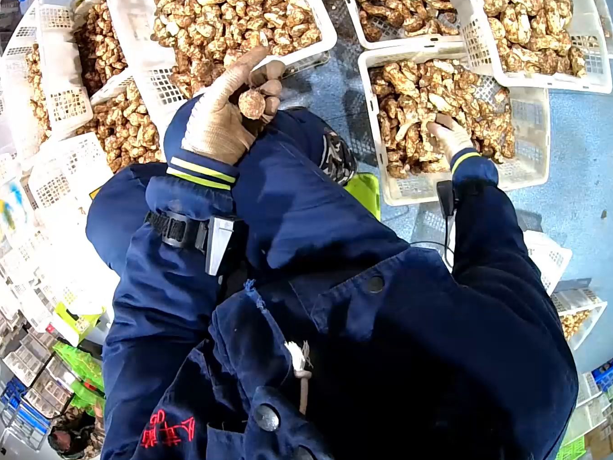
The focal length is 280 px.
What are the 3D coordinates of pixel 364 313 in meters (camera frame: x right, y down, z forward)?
(0.043, 0.062, 0.198)

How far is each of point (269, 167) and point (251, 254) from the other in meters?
0.117

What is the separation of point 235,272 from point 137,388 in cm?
19.9

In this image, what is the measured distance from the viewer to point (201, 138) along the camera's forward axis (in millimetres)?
262

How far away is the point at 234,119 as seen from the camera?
284mm

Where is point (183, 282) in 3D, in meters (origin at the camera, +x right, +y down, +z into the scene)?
(-0.134, 0.059, 0.280)

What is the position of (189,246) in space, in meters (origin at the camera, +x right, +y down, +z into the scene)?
(-0.127, 0.019, 0.284)

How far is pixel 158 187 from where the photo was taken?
0.259m

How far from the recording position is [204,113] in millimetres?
253

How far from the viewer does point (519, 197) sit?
719 mm

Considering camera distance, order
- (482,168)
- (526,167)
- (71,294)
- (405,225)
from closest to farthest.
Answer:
1. (482,168)
2. (526,167)
3. (405,225)
4. (71,294)

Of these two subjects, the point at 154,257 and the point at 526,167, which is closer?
the point at 154,257

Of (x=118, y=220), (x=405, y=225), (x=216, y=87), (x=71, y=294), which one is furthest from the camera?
(x=71, y=294)

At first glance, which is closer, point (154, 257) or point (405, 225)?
point (154, 257)

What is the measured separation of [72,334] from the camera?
1.245 m

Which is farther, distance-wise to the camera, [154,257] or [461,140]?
[461,140]

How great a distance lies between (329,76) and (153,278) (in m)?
0.637

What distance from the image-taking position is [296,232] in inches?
13.62

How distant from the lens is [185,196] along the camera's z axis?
0.864 feet

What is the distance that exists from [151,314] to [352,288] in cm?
21.2

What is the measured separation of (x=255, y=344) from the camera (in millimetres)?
199

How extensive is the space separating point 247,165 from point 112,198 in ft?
0.705

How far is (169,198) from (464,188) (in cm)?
46.6
